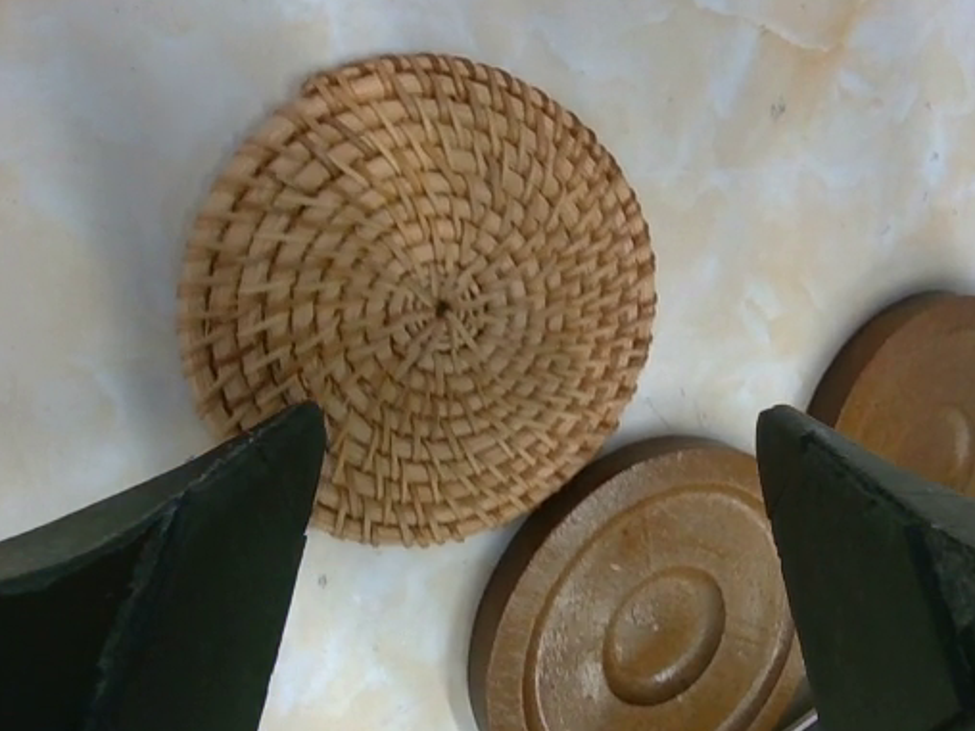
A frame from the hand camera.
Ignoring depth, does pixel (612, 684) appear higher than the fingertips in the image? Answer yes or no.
No.
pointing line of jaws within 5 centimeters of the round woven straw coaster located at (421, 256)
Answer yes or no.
Yes.
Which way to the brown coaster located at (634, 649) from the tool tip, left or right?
Right.
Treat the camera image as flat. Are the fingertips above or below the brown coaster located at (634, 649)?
Above.
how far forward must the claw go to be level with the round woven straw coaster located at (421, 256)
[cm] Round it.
3 centimeters.
